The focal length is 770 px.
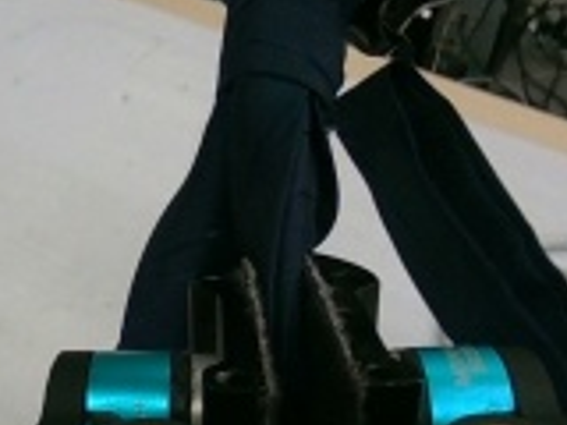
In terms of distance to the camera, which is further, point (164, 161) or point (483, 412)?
point (164, 161)

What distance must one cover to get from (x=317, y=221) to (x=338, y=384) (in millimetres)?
27

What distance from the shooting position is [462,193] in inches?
4.71

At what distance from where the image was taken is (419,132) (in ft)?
0.393

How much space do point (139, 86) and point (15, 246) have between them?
0.430 ft

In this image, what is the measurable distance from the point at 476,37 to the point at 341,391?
5.672ft

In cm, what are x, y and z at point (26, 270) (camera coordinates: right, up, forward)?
(-9.8, -2.2, 28.3)

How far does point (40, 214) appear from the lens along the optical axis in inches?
12.22

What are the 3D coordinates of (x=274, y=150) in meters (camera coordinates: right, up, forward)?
(-0.001, 0.008, 0.098)

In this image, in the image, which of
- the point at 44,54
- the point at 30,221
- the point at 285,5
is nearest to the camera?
the point at 285,5

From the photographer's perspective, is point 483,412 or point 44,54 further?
point 44,54

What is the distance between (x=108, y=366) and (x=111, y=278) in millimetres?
205

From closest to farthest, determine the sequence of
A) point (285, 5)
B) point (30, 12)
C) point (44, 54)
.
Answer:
point (285, 5)
point (44, 54)
point (30, 12)

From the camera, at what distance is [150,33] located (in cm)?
44.2

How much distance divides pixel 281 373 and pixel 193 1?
0.467 metres

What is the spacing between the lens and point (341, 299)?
3.69 inches

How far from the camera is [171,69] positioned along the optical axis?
41.0cm

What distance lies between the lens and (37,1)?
467 mm

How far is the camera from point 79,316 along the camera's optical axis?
267mm

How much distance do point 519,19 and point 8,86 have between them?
64.56 inches

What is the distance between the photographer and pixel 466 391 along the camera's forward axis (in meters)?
0.081

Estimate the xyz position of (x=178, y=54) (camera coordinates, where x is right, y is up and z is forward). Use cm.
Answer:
(-5.8, 8.5, 42.4)

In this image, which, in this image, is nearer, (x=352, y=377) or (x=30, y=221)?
(x=352, y=377)
